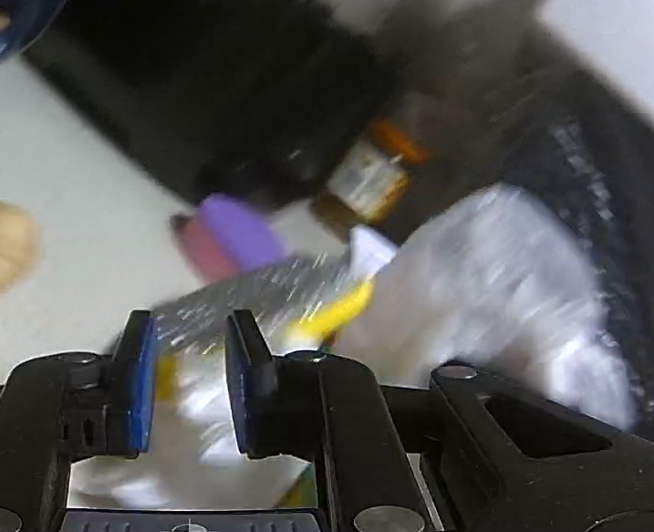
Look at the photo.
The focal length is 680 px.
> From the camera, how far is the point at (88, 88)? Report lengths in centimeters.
45.7 centimeters or so.
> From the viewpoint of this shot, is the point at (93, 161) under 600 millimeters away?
yes
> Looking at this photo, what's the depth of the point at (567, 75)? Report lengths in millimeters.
Roughly 545 millimeters.
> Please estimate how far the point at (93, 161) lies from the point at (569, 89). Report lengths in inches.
I'd say 15.3 inches.
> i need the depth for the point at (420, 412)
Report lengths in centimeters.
Maybe 9.9 centimeters.
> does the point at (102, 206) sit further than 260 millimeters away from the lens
yes
